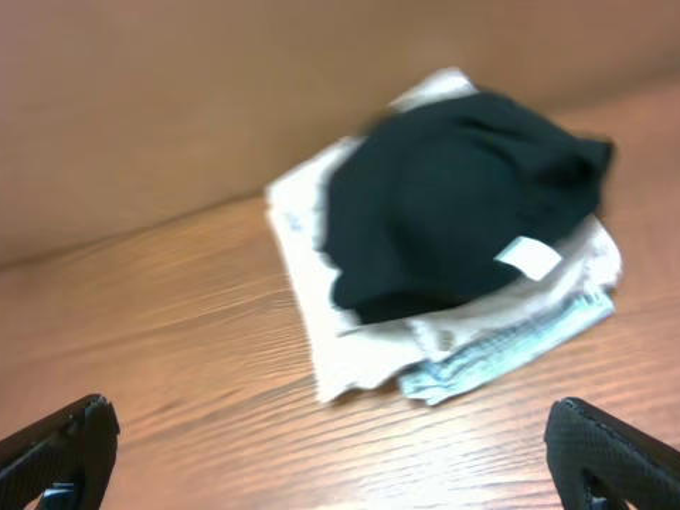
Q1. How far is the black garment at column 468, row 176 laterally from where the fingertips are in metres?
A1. 0.105 metres to the right.

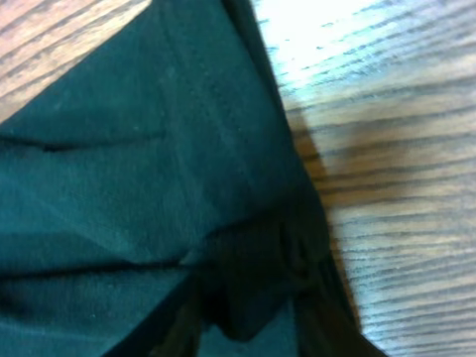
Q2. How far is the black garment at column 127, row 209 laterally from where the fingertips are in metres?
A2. 0.049 metres to the left.

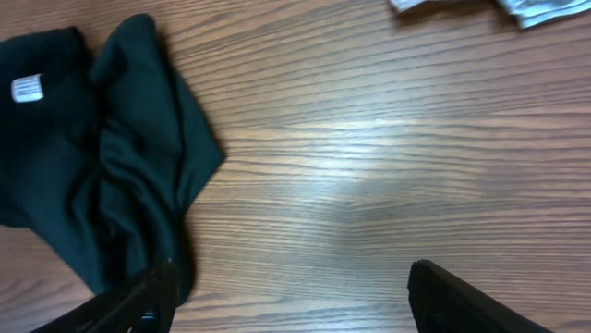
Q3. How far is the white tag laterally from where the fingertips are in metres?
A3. 0.258 metres to the left.

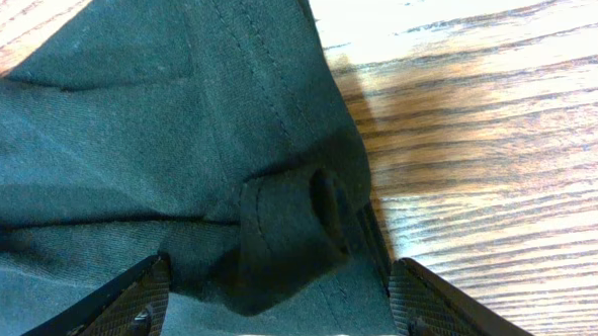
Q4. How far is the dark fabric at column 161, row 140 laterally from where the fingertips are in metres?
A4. 0.044 metres to the left.

